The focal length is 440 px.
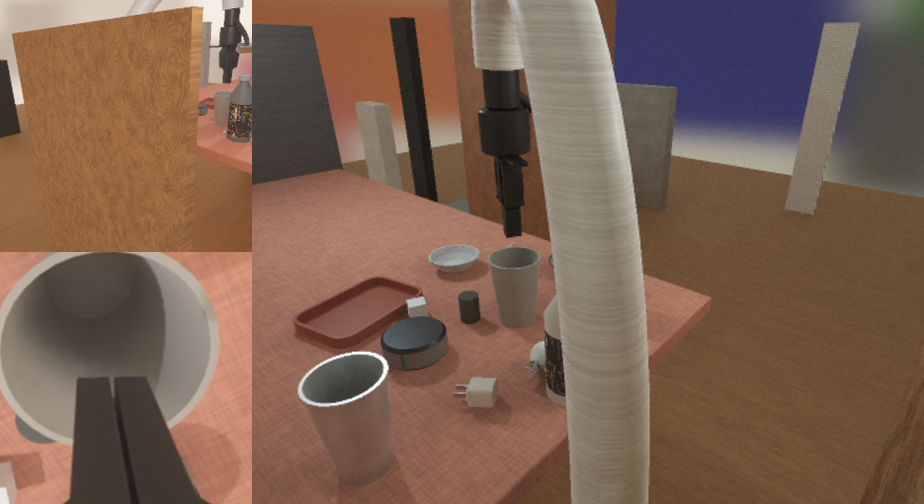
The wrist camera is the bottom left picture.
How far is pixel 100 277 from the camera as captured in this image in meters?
0.242

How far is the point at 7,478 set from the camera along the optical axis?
0.926 feet

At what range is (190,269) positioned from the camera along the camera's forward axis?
25.1 centimetres

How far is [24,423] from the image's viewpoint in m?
0.234

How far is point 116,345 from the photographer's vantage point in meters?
0.223

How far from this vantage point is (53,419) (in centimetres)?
16.7

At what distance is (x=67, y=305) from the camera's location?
9.72 inches

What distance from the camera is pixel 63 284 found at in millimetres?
241

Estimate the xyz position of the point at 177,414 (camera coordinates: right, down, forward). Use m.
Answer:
(0.018, 0.013, 0.164)

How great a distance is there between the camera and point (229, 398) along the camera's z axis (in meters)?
0.294
